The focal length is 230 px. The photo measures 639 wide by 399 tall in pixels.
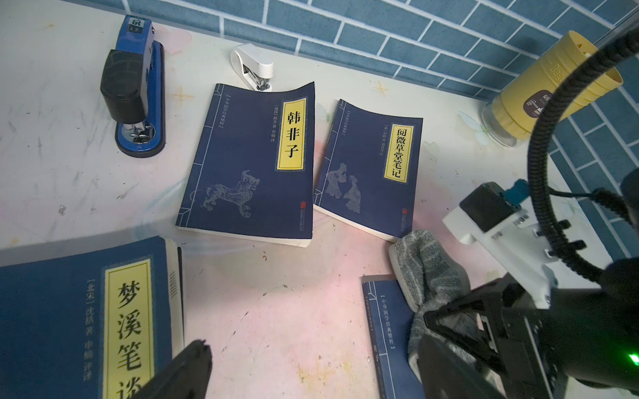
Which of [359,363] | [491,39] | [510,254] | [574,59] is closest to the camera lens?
[510,254]

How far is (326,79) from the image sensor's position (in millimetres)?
380

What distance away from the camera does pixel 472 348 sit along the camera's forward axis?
0.182 m

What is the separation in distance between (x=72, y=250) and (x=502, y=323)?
33.5cm

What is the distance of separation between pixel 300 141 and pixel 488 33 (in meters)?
0.443

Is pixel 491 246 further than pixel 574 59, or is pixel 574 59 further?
pixel 574 59

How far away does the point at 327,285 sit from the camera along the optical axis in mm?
239

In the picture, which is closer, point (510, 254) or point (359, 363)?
point (510, 254)

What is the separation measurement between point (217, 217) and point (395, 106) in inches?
13.74

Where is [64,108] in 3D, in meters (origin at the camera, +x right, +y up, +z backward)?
(-0.250, 0.083, -0.222)

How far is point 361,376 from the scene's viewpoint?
0.212m

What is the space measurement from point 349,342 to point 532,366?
0.137 meters

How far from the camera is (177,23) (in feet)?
1.115

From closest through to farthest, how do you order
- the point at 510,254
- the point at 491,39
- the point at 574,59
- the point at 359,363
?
the point at 510,254, the point at 359,363, the point at 574,59, the point at 491,39

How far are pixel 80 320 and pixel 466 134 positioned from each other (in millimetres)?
575

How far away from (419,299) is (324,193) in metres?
0.152

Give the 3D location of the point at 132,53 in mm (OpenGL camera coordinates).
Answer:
(-170, 124, -210)

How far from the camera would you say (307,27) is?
385 mm

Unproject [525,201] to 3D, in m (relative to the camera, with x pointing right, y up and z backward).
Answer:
(0.157, -0.002, -0.178)

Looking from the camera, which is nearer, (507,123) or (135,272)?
(135,272)

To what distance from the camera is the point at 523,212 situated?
0.170m

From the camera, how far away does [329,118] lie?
346 millimetres

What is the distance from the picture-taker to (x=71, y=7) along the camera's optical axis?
0.272 meters
